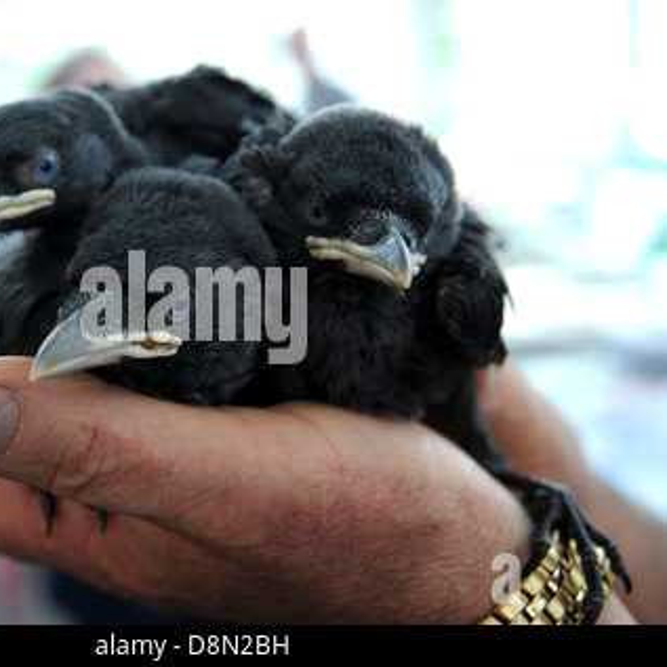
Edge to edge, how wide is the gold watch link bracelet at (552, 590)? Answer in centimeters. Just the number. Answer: 1.7
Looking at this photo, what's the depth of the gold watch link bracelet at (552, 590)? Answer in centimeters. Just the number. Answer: 32.4
